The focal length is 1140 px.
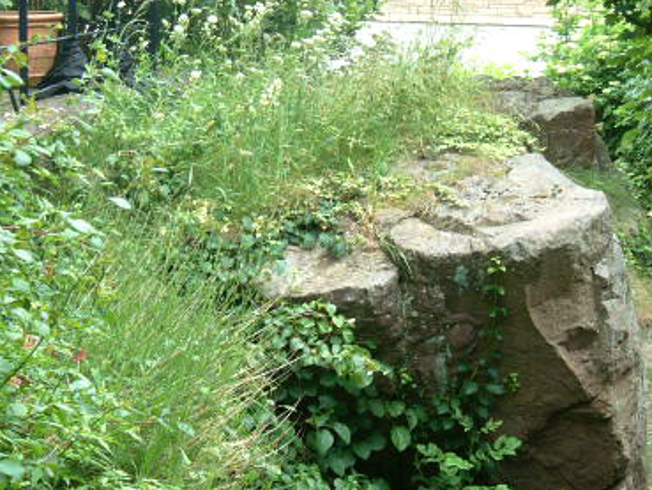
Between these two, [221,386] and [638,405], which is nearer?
[221,386]

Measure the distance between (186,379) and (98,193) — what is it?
4.71 ft

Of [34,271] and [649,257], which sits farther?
[649,257]

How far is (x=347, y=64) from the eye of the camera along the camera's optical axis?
6736mm

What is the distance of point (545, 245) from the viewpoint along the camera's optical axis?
4.82 m

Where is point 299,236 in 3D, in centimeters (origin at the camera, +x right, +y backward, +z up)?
(-12, -508, 4)

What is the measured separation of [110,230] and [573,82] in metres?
7.81

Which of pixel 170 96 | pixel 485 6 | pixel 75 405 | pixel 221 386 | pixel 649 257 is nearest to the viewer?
pixel 75 405

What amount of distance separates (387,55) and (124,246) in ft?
9.23

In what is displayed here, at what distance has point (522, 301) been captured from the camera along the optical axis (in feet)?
15.9

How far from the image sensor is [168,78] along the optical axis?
6.50 metres

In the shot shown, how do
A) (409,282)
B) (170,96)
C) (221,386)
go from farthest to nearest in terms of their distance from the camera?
(170,96), (409,282), (221,386)

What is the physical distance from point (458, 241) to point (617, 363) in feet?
2.96

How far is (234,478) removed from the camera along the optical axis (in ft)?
12.8

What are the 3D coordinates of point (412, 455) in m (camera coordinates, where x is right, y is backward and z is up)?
(0.38, -4.91, -0.92)

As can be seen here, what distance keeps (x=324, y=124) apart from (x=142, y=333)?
215 centimetres

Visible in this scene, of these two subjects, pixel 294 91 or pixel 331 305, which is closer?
pixel 331 305

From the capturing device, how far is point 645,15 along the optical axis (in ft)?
28.2

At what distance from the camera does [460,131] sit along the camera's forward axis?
625cm

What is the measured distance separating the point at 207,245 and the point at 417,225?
959 millimetres

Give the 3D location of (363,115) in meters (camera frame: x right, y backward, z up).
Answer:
(0.20, -6.02, 0.68)

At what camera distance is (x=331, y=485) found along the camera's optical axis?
15.1 feet

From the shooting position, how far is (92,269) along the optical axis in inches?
157
